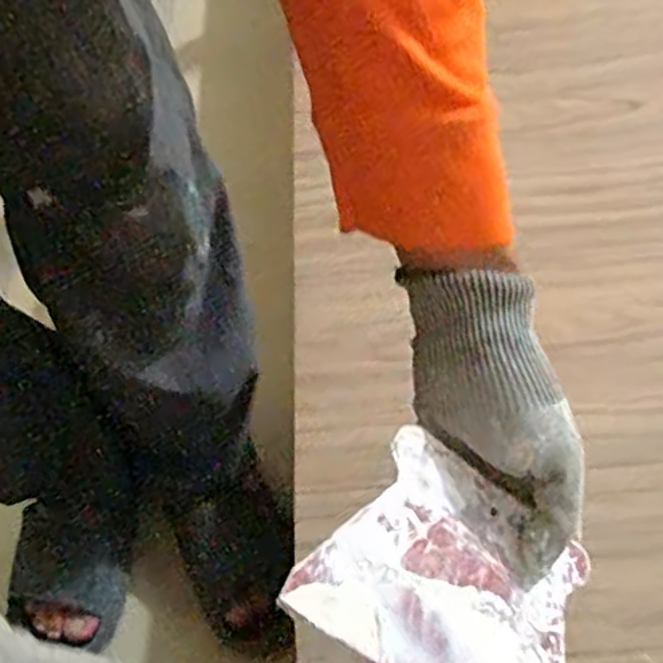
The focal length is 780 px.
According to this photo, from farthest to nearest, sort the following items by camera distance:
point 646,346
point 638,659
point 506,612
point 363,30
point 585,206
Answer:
1. point 585,206
2. point 646,346
3. point 638,659
4. point 506,612
5. point 363,30

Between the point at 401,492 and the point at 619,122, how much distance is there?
0.655 m

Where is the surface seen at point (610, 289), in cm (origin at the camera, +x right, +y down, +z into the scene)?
(26.5, -3.8, 74.8)

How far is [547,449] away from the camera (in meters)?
0.377

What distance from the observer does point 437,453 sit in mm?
403

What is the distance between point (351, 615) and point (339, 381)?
38.2 centimetres

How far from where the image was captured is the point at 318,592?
0.342 metres

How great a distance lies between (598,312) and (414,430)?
39.5cm

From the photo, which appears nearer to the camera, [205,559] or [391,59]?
[391,59]

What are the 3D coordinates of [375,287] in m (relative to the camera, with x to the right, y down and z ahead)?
(0.045, -0.043, 0.796)

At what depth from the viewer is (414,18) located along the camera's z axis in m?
0.337

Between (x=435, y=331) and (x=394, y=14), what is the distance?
146 millimetres

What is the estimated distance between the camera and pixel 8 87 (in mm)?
443

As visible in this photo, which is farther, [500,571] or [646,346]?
[646,346]

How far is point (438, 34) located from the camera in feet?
1.126

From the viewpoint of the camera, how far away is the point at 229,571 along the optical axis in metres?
0.751

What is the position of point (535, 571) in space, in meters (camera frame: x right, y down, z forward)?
(0.107, 0.126, 0.398)

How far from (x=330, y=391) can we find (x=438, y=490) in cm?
31.9

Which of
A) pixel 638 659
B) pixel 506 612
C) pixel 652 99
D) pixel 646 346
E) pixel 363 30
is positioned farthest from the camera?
pixel 652 99

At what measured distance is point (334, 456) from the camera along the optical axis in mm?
670

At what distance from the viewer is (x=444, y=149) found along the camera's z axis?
14.09 inches

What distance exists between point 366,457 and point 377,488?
0.030 metres

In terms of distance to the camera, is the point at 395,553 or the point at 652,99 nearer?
the point at 395,553
